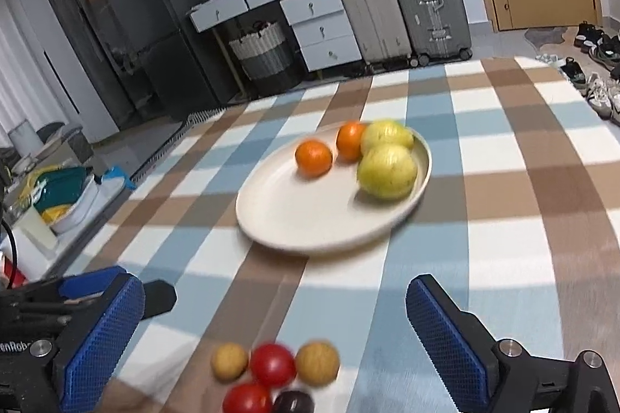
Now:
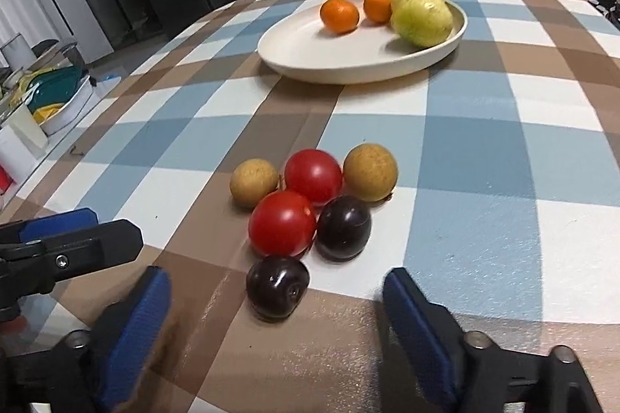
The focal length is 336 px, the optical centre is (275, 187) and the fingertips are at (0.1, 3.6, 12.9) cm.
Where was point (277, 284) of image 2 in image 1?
out of view
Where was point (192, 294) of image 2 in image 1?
out of view
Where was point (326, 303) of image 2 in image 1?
out of view
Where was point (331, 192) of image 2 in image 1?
[285, 381]
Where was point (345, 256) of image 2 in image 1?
out of view
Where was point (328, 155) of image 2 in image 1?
[284, 349]
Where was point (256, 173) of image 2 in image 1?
[228, 360]
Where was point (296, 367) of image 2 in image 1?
out of view
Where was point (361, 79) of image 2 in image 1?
[323, 252]
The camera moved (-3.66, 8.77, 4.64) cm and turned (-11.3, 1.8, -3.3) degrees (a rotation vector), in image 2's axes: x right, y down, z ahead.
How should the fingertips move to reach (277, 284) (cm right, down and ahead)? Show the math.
In image 1: out of view, so can't triangulate
Depth by eye ≈ 14.7 cm
Right of the camera ≈ 0.1 cm
Down from the camera ≈ 4.4 cm
From the fingertips = (right, down, depth) - fingertips = (0.1, 4.4, 14.7) - (0.1, 3.6, 12.9) = (0.0, 0.8, 1.8) cm
If I closed now, would that point be between the fingertips? no
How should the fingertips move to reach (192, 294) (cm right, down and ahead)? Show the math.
In image 1: out of view, so can't triangulate
Depth by eye ≈ 18.1 cm
Right of the camera ≈ -4.7 cm
Down from the camera ≈ 6.1 cm
From the fingertips = (right, down, depth) - fingertips = (-4.7, 6.1, 18.1) - (0.1, 3.6, 12.9) = (-4.8, 2.5, 5.2) cm
If I closed now, would that point be between the fingertips? no
